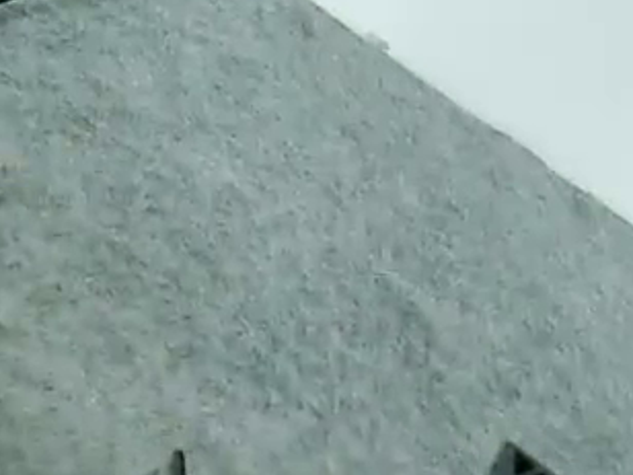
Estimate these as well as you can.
- Under 50cm from the camera, the point at column 299, row 284? (yes/no)
- yes
- Under 10cm from the camera, the point at column 173, row 161? (yes/no)
- no
- Under 20cm from the camera, the point at column 321, row 99? (yes/no)
- no
- Under 14cm from the camera, the point at column 280, row 223? (yes/no)
- no
- Under 40cm from the camera, the point at column 529, row 367? (yes/no)
- yes
- Under 10cm from the camera, the point at column 151, row 336? (yes/no)
- no
- Along the viewing direction, how far away is the point at column 284, row 239?
- 26.8cm
- Roughly how far is the point at column 299, row 284 from the point at column 284, row 239 in the actual scene?
- 1.5cm
